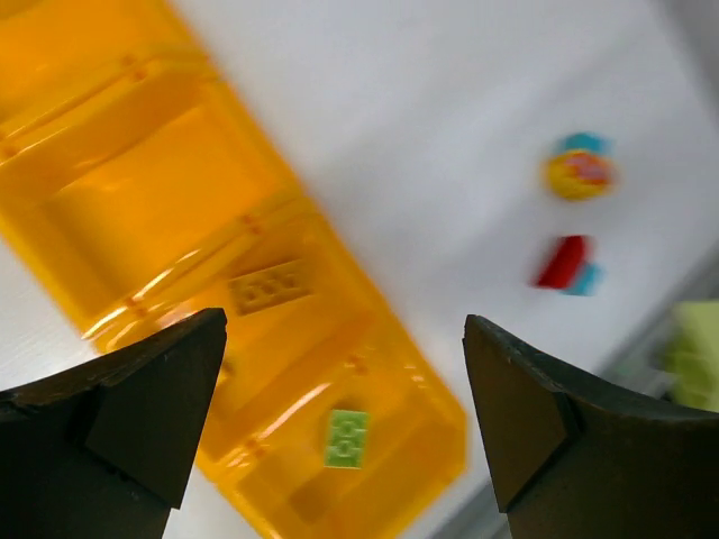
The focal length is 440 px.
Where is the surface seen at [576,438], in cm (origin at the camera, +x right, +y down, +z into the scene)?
(3.5, 2.7, 7.1)

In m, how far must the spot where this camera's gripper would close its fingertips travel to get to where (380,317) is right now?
0.197

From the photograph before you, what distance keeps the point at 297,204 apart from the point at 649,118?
1.380 ft

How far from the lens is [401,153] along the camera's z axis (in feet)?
1.328

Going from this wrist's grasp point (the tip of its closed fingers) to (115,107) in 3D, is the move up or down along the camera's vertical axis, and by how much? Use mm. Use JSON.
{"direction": "up", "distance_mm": 123}

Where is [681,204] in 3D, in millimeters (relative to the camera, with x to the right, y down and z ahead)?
(367, -78, 498)

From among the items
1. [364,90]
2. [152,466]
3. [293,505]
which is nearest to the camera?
[152,466]

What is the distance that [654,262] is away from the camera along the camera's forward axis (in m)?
0.486

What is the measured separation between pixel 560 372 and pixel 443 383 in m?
0.295

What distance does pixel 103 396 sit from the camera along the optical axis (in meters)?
0.081

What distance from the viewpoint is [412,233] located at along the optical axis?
0.407 m

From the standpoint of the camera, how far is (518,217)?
438mm

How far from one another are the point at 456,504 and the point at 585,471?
0.403 m

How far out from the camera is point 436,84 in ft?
1.360

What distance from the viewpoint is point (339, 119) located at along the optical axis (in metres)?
0.389

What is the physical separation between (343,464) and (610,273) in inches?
13.41

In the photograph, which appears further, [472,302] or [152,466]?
[472,302]

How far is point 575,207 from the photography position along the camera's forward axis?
0.457 meters

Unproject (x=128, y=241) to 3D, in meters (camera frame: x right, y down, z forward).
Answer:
(-0.179, -0.024, 0.340)

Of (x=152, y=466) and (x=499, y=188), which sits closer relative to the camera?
(x=152, y=466)

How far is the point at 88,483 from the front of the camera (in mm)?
77

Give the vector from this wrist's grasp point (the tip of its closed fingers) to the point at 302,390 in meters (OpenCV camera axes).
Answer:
(-0.033, 0.063, 0.153)

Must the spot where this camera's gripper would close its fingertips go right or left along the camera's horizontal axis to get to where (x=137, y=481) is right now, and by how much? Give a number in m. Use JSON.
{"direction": "left", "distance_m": 0.042}

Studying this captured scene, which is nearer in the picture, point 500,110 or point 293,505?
point 293,505

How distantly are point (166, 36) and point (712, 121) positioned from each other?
58.7 cm

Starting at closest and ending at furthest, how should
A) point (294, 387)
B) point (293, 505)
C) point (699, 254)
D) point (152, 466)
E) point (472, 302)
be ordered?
point (152, 466) < point (294, 387) < point (293, 505) < point (472, 302) < point (699, 254)

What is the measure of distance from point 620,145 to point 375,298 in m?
0.336
